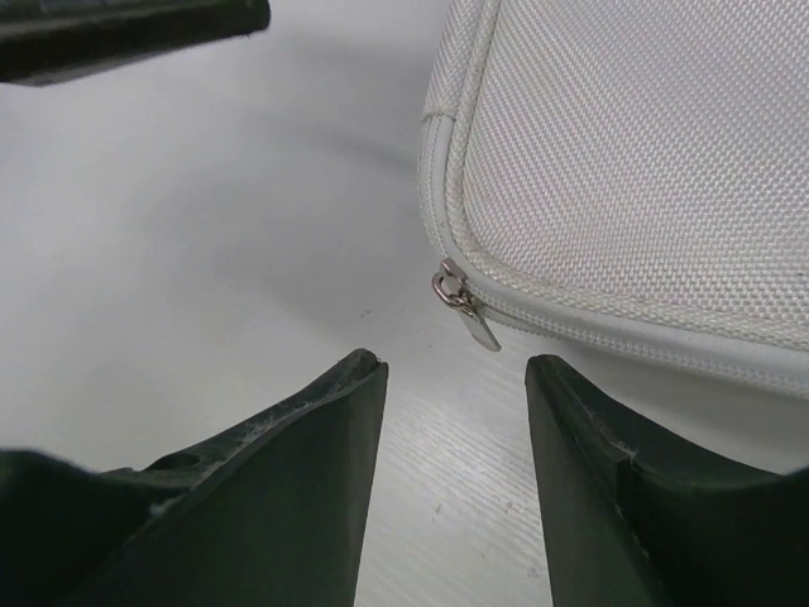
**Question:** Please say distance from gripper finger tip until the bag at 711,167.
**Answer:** 8.0cm.

